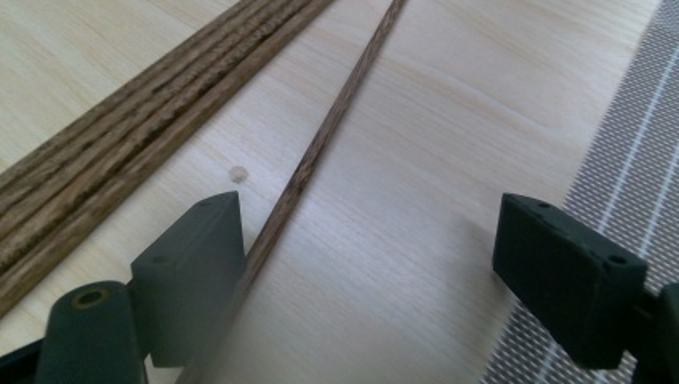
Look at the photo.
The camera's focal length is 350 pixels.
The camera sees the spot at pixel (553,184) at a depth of 11.6 cm.
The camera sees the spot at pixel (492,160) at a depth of 11.9 cm.
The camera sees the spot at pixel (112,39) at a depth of 14.0 cm.
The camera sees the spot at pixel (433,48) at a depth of 14.0 cm.
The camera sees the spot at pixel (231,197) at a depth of 8.6 cm.
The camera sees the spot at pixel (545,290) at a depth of 7.4 cm.
